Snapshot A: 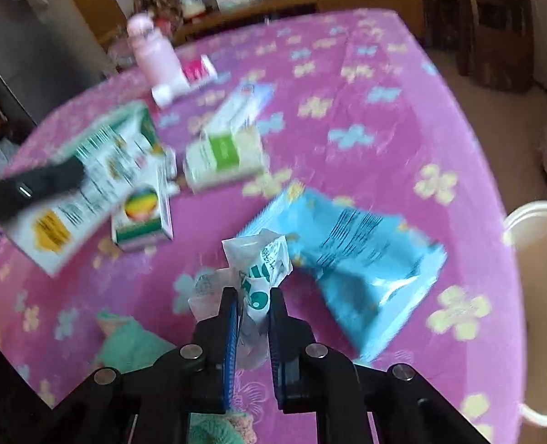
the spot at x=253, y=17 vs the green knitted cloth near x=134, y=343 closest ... The green knitted cloth near x=134, y=343.
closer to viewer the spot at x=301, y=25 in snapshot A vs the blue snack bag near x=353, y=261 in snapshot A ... The blue snack bag near x=353, y=261 in snapshot A.
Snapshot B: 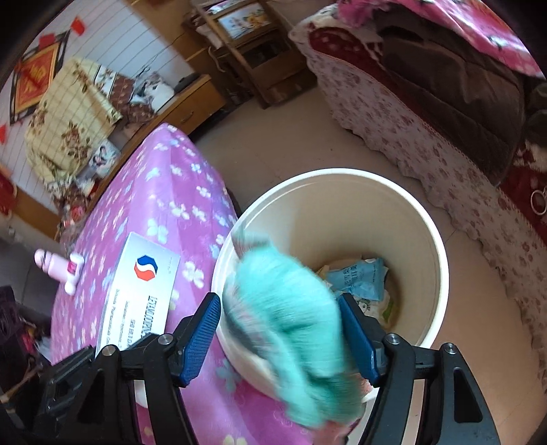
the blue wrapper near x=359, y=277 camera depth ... 335 millimeters.
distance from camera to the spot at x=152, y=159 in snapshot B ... 377 millimeters.
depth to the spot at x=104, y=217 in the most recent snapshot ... 423 millimeters.
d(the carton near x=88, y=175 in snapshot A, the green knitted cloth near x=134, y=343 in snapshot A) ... 106 millimeters.
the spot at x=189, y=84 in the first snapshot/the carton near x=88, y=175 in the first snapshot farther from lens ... The spot at x=189, y=84 in the first snapshot.
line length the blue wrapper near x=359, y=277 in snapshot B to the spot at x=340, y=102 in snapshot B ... 586 millimeters.
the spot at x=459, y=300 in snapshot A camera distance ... 143 millimeters.
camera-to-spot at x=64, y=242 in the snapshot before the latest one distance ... 130 millimeters.
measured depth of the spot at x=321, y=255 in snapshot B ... 397 millimeters.
